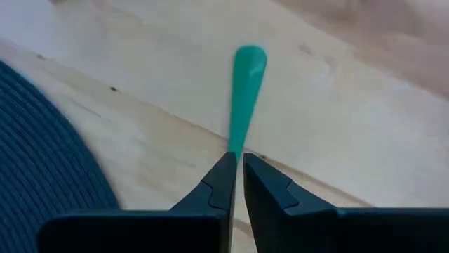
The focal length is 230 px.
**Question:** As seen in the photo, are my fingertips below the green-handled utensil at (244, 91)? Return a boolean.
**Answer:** True

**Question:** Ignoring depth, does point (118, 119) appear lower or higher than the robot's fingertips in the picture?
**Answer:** Higher

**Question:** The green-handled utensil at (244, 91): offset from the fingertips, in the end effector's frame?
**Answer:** Right: 0.002m; up: 0.025m; forward: 0.050m

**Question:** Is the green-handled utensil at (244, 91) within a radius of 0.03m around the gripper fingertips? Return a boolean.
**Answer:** False

